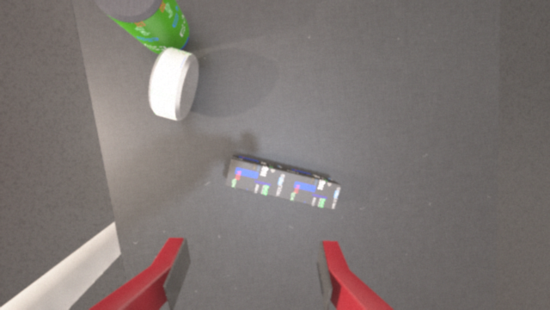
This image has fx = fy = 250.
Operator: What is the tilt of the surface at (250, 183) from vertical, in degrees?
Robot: 90
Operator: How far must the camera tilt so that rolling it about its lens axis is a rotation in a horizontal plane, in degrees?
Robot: 10
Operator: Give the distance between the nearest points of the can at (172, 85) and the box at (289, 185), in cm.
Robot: 8.2
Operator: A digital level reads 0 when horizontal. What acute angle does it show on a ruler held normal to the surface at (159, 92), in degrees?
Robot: 68
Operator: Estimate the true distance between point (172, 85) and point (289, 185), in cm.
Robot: 19.5
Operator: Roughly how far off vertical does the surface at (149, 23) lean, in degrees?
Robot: 0
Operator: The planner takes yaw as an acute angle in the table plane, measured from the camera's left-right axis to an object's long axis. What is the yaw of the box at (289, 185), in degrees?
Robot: 15
